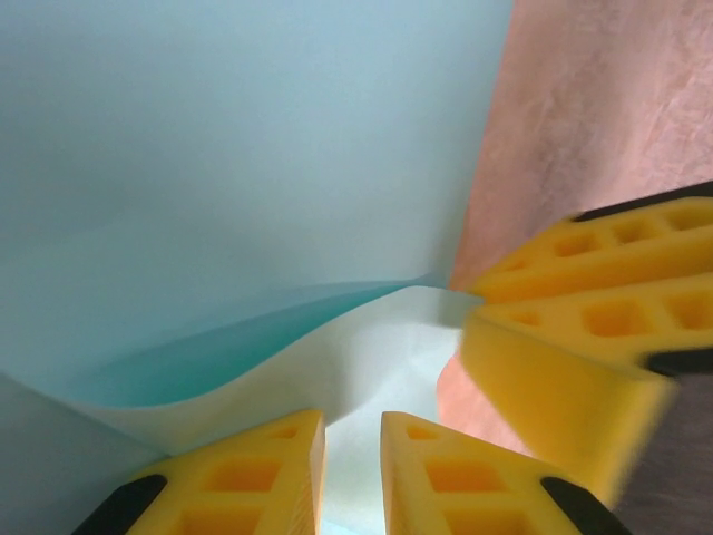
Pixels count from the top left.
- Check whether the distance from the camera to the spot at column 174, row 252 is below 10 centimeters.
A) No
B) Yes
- B
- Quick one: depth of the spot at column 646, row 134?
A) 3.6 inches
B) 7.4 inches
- B
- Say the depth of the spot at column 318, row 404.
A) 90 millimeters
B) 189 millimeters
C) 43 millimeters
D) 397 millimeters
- A
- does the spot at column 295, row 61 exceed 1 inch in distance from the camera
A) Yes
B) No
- A
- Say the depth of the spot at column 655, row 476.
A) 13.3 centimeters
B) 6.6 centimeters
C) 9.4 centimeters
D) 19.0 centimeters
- B
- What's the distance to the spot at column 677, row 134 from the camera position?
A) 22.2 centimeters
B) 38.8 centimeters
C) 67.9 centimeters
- A
